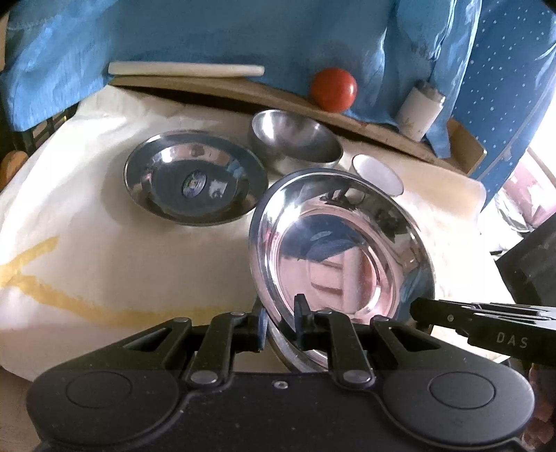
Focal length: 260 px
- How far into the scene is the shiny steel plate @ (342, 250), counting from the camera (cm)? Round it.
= 20
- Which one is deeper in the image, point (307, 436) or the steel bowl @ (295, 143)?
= steel bowl @ (295, 143)
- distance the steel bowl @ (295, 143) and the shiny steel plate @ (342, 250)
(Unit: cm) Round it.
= 21
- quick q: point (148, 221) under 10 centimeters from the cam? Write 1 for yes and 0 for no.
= 0
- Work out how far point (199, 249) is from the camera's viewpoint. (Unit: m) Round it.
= 0.25
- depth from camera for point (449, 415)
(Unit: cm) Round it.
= 4
